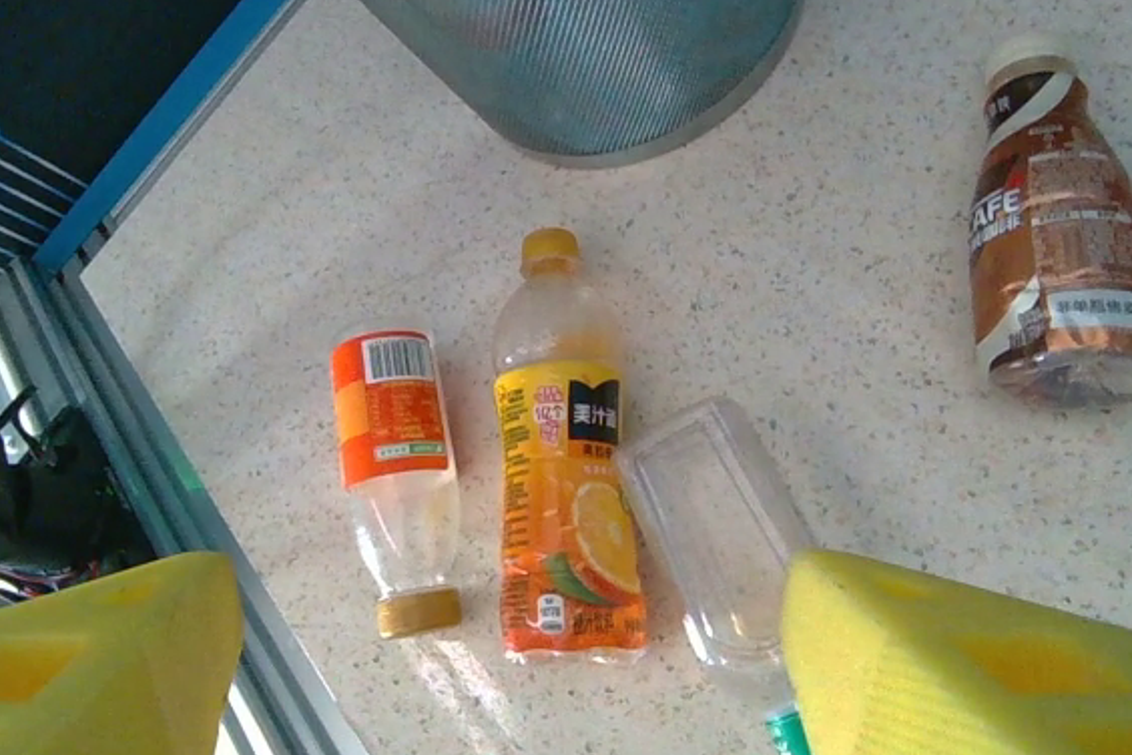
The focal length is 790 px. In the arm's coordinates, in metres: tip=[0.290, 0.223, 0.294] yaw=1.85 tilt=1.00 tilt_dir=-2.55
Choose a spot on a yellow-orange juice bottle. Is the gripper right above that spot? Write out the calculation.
Yellow-orange juice bottle: at (571, 587)
Going straight down, the gripper lands at: (806, 661)
Error right in the picture ≈ -0.078 m
Error up in the picture ≈ 0.028 m
Picture right, in the arm's axes = (cos(yaw), sin(yaw)) = (cos(1.85), sin(1.85)) = (-0.276, 0.961)
Picture up, in the arm's axes = (-sin(yaw), cos(yaw)) = (-0.961, -0.276)
Move = error right * picture right + error up * picture up = -0.078 * (-0.276, 0.961) + 0.028 * (-0.961, -0.276) = (-0.005, -0.083) m
New position = tip + move = (0.290, 0.223) + (-0.005, -0.083) = (0.285, 0.140) m
Distance to move = sqrt((-0.005)^2 + (-0.083)^2) = 0.083 m
Lined up (within 0.02 m)? 0.083 >= 0.02, so no
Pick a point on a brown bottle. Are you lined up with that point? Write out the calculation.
Brown bottle: at (1052, 209)
Going straight down, the gripper lands at: (806, 661)
Error right in the picture ≈ 0.119 m
Error up in the picture ≈ 0.148 m
Picture right, in the arm's axes = (cos(yaw), sin(yaw)) = (cos(1.85), sin(1.85)) = (-0.276, 0.961)
Picture up, in the arm's axes = (-sin(yaw), cos(yaw)) = (-0.961, -0.276)
Move = error right * picture right + error up * picture up = 0.119 * (-0.276, 0.961) + 0.148 * (-0.961, -0.276) = (-0.175, 0.074) m
New position = tip + move = (0.290, 0.223) + (-0.175, 0.074) = (0.115, 0.297) m
Distance to move = sqrt((-0.175)^2 + 0.074^2) = 0.190 m
Lined up (within 0.02 m)? 0.190 >= 0.02, so no
